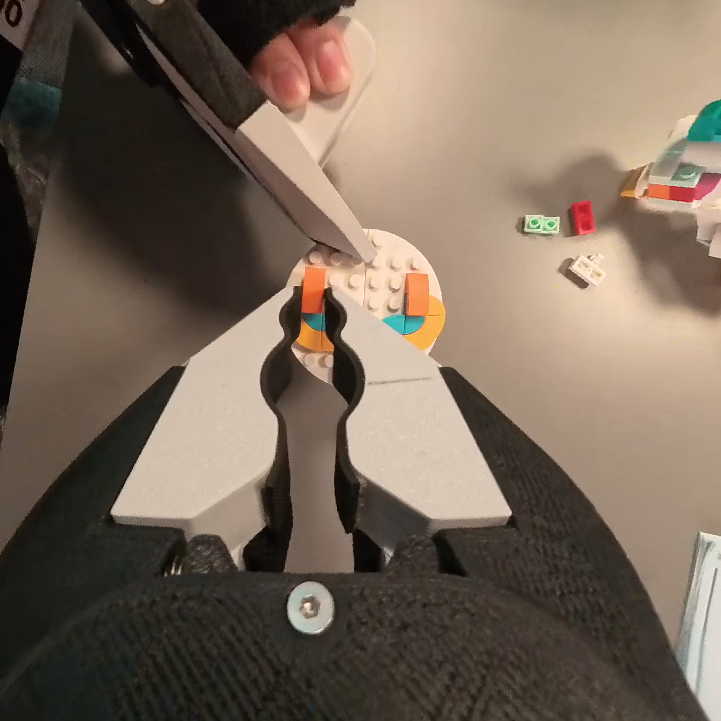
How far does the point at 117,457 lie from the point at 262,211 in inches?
5.87

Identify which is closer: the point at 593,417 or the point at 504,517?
the point at 504,517

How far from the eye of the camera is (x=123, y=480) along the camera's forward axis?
68mm

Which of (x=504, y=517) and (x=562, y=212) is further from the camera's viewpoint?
(x=562, y=212)

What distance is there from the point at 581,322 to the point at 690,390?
0.218ft

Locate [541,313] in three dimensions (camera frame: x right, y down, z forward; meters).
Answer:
(0.089, -0.026, 0.216)

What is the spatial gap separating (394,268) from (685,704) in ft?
0.428

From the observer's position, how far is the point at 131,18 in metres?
0.100

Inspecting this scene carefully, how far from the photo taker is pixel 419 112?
7.77 inches

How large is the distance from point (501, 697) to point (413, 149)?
0.207 m

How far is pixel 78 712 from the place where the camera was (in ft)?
0.139

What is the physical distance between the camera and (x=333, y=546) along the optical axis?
0.680 ft

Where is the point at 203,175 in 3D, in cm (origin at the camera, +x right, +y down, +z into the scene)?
(-7.8, -9.1, 18.3)

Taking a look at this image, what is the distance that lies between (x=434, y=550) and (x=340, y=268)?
0.112m

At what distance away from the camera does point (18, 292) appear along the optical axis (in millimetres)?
241

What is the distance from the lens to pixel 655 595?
236 mm

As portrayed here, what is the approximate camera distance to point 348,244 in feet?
0.473

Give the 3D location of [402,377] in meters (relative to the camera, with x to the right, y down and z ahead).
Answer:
(0.009, 0.003, 0.095)

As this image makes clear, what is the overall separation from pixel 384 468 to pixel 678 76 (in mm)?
269

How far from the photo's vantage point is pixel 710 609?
23.7cm
